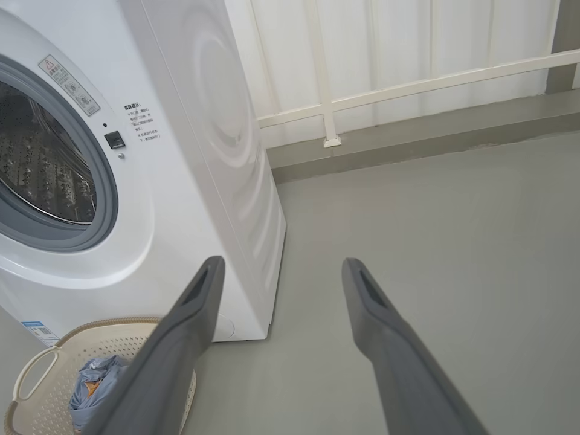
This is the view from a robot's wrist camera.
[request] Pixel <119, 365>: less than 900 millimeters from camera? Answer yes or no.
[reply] Yes.
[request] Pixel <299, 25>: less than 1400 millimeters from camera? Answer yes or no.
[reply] Yes.
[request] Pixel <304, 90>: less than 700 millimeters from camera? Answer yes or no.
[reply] No.
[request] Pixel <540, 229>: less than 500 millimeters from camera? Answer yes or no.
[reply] No.
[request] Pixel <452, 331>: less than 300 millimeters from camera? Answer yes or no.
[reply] No.
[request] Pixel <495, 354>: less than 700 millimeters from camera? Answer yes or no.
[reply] Yes.
